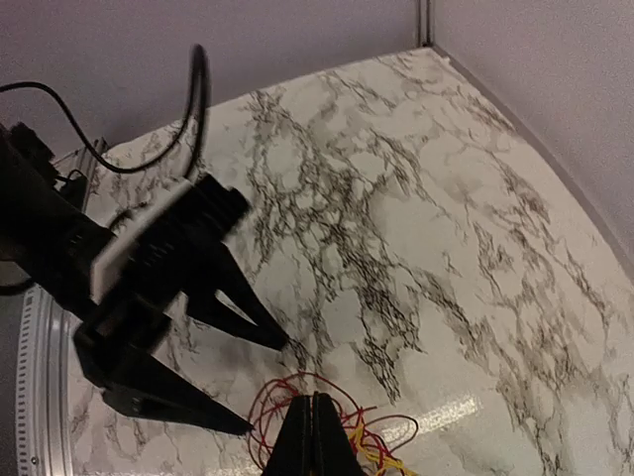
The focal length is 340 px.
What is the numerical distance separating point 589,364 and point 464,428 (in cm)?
15.3

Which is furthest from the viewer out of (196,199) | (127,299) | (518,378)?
(518,378)

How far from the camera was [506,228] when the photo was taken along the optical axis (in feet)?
1.151

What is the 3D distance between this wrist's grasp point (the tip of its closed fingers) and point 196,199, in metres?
0.081

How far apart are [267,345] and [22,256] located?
0.166m

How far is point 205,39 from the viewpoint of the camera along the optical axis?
0.536m

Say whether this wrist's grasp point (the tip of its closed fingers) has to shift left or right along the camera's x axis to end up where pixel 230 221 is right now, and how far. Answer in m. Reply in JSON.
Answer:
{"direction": "left", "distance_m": 0.030}

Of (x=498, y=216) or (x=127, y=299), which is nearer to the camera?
(x=127, y=299)

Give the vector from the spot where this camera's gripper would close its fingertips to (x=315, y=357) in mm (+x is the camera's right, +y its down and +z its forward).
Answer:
(5, 66, 223)

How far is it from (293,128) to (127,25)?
364 millimetres

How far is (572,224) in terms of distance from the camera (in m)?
0.334

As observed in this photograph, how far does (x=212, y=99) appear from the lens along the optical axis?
64.1 cm

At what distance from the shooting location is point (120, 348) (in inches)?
5.97

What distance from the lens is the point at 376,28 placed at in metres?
0.603

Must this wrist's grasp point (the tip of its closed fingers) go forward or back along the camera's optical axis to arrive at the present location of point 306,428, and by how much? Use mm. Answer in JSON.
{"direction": "back", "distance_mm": 19}

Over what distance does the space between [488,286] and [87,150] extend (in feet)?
2.502

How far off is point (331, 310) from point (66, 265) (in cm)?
24.8

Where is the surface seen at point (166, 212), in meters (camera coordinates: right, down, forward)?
(-0.049, -0.008, 0.110)

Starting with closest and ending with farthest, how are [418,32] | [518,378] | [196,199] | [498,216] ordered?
1. [196,199]
2. [518,378]
3. [498,216]
4. [418,32]

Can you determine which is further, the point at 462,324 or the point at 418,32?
the point at 418,32

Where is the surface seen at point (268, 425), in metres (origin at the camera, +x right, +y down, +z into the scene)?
(-0.037, 0.179, 0.286)

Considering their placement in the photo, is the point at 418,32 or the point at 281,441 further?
the point at 418,32

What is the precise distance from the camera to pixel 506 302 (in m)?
0.307

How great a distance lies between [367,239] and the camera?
378mm

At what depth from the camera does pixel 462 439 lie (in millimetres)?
247

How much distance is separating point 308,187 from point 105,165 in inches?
15.77

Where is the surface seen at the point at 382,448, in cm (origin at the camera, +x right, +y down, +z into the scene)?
(6.6, 18.9, 25.8)
